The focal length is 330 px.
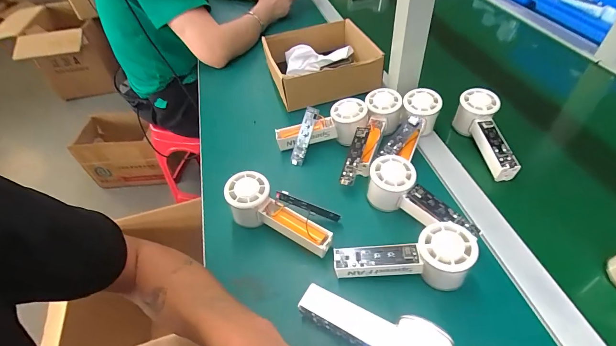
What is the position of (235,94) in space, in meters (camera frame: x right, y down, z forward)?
(-0.157, -0.171, 0.706)

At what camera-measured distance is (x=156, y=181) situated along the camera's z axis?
5.213ft

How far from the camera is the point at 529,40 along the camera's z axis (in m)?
0.919

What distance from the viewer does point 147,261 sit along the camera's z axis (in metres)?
0.374

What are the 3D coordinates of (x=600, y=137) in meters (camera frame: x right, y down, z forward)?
(0.632, -0.077, 0.702)

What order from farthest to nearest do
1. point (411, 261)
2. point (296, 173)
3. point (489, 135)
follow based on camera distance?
point (296, 173) > point (489, 135) > point (411, 261)

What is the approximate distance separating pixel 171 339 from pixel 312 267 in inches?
18.18

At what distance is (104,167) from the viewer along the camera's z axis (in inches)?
61.40

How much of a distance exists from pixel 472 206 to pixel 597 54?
514 mm

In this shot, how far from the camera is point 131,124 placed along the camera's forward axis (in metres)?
1.590

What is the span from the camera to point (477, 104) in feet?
1.651

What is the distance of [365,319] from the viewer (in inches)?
12.73

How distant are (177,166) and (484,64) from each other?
1389mm

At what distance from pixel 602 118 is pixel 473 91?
0.403 m

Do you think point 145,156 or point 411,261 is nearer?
point 411,261

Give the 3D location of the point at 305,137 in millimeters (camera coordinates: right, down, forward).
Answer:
(-4, -56, 518)

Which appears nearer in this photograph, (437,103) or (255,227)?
(255,227)

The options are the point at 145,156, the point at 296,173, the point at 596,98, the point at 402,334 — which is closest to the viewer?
the point at 402,334

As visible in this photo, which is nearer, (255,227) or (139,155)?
(255,227)

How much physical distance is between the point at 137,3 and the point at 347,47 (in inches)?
19.35

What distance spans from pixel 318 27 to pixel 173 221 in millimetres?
658

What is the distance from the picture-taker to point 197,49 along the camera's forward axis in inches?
29.95

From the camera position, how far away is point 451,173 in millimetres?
470
